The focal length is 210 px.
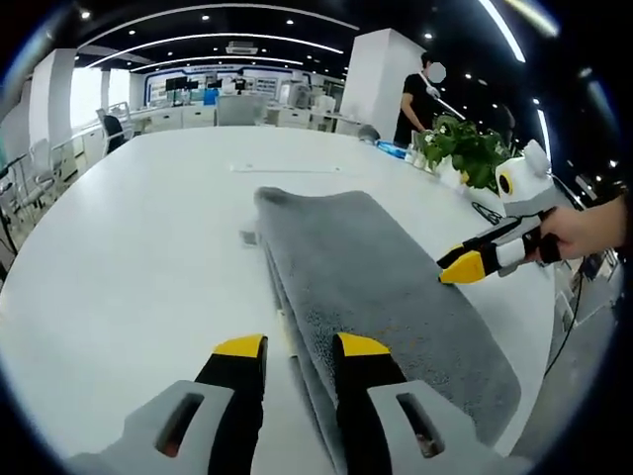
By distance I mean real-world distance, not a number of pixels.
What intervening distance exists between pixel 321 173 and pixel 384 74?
124.14 inches

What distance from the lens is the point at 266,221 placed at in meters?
0.221

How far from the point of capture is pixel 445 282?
0.183 metres

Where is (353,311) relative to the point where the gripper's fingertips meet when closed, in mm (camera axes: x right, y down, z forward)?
(37, 2, 28)

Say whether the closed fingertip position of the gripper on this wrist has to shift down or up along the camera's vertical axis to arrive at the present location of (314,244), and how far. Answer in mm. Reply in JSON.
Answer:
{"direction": "up", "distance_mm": 47}

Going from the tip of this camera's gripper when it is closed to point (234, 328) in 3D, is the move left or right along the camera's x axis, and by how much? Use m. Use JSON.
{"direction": "left", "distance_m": 0.053}

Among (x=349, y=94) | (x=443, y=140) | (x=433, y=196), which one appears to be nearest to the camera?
(x=433, y=196)

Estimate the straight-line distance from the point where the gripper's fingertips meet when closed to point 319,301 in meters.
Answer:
0.029

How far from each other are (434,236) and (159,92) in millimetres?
6667

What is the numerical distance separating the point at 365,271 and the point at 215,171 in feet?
1.075

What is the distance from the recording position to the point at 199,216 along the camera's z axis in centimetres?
24.0

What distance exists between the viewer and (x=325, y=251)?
20.0 cm

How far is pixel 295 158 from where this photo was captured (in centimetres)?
48.4

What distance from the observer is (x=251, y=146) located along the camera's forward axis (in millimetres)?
529

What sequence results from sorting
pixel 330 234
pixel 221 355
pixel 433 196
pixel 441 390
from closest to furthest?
pixel 221 355 → pixel 441 390 → pixel 330 234 → pixel 433 196

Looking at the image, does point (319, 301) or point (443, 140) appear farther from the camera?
point (443, 140)

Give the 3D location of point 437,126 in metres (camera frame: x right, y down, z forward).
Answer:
(0.503, -0.451, 0.614)

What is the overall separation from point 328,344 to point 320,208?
0.168 m

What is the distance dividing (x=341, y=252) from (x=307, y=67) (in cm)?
672.0

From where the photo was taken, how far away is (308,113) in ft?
7.631

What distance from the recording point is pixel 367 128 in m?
0.945

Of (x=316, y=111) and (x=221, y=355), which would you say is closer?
(x=221, y=355)

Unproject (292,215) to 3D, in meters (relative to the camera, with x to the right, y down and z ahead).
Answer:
(-0.019, -0.030, 0.234)

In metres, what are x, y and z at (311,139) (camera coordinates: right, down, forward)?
(0.008, -0.395, 0.742)

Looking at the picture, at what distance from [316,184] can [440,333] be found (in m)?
0.315

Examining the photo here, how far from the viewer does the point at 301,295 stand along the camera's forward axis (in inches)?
6.01

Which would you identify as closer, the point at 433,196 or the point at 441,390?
the point at 441,390
